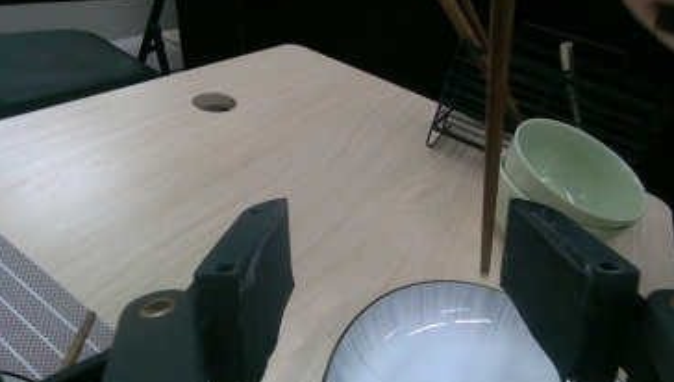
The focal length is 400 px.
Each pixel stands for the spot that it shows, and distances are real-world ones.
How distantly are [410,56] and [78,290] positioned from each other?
1.06 metres

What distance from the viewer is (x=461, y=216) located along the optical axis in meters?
0.39

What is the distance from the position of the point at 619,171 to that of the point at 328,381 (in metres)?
0.32

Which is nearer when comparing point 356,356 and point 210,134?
point 356,356

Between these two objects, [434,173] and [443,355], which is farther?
[434,173]

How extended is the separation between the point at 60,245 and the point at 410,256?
0.843 feet

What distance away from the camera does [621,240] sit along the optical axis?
402 mm

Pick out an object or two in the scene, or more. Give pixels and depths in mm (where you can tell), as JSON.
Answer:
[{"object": "plate", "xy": [449, 369], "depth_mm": 243}, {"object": "hanging chopstick", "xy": [497, 119]}]

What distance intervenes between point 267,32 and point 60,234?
1352 mm

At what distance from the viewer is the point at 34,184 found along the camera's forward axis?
1.074 feet

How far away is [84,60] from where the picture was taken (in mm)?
995

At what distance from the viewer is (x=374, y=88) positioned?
59.5cm

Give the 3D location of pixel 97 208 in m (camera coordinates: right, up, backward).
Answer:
(-0.184, -0.014, -0.318)

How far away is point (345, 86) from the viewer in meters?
0.58

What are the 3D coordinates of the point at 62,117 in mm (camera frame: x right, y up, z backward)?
(-268, 71, -405)

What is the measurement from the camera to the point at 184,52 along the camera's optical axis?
1.52m

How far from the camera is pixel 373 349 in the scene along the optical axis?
0.23 m

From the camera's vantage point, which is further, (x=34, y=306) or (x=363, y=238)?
(x=363, y=238)
